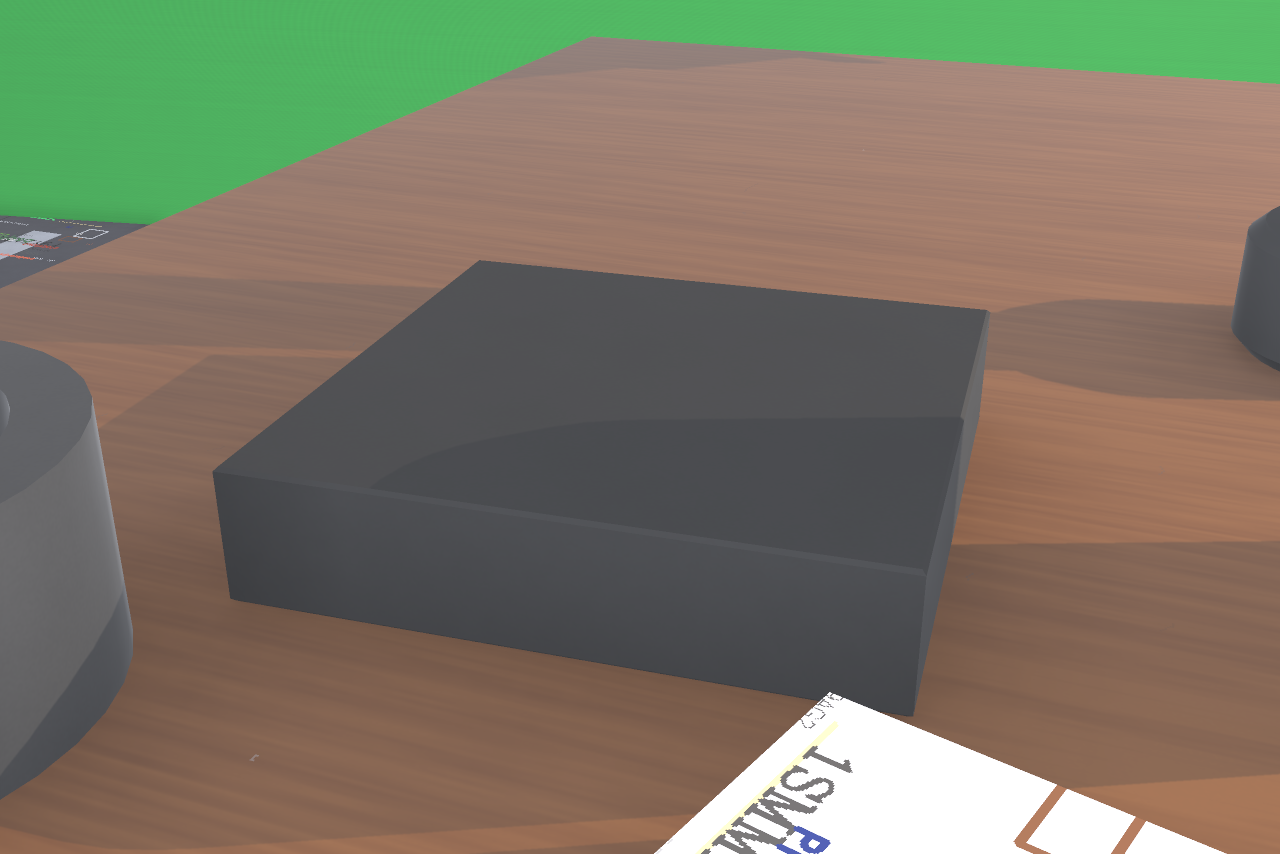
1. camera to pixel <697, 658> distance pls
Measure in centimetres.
25.7 cm
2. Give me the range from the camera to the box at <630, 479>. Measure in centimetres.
26.7 cm
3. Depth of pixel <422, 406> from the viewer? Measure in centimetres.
29.7 cm
